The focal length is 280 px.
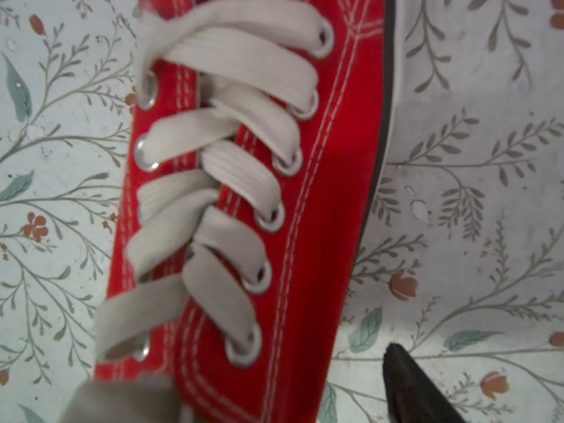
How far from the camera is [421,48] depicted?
0.348 ft

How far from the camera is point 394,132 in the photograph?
0.113 m

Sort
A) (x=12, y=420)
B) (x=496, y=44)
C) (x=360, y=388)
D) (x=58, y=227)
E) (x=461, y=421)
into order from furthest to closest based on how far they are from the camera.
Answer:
(x=12, y=420) > (x=58, y=227) > (x=360, y=388) > (x=496, y=44) > (x=461, y=421)

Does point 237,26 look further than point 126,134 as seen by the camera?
No

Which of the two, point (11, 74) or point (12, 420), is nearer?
point (11, 74)

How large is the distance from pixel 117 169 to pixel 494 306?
185 millimetres

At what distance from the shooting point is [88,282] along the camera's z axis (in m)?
0.159

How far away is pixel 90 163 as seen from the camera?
148 mm

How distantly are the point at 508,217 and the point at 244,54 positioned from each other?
0.383ft

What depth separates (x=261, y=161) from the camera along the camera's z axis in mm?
78

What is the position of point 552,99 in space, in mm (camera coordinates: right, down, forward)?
(104, -40, 99)

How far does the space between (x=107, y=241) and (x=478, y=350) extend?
0.186m

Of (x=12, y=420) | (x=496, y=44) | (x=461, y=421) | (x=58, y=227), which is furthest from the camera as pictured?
(x=12, y=420)

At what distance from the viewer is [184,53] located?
7.5 centimetres

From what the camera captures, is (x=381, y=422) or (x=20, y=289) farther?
(x=20, y=289)

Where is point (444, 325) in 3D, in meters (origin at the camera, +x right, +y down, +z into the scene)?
(0.073, 0.048, 0.122)

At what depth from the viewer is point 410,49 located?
0.107 meters

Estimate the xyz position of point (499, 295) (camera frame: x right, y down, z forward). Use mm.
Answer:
(94, 33, 115)

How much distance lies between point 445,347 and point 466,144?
0.277 ft

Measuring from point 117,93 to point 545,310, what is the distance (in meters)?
0.213

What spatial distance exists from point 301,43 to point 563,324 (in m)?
0.148

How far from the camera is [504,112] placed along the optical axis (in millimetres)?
103

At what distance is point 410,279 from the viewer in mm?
122
